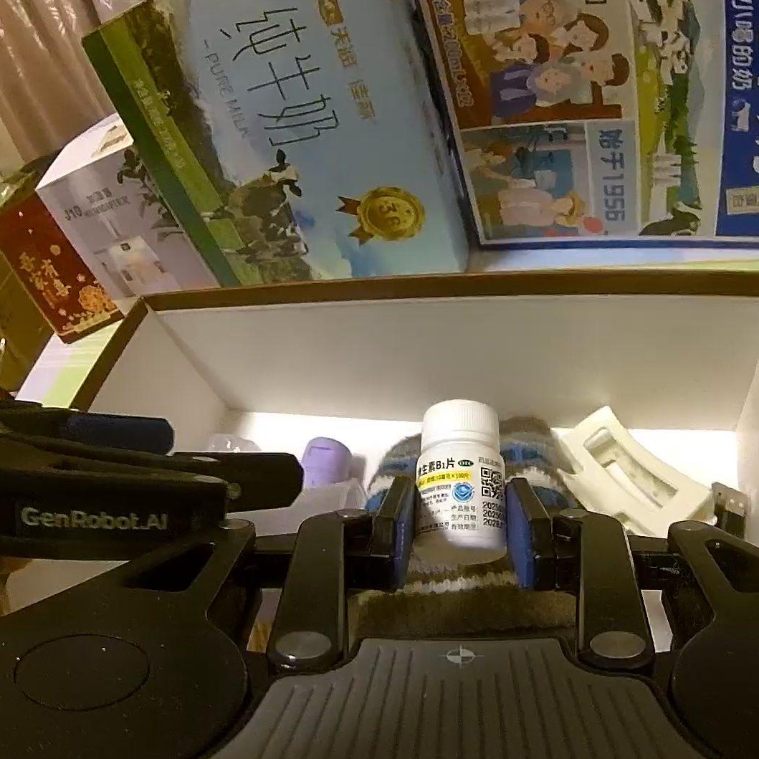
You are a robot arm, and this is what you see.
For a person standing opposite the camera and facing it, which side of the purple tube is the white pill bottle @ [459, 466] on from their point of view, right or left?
Left.
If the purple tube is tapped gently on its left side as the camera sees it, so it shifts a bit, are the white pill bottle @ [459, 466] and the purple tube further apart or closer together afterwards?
Closer together.
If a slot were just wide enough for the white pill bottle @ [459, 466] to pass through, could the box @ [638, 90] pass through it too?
No.
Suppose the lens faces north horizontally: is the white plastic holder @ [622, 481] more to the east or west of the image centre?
East.
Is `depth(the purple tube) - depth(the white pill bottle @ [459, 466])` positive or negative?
Positive.
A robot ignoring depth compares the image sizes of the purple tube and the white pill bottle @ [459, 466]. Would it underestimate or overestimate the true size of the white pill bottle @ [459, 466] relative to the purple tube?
Overestimate.
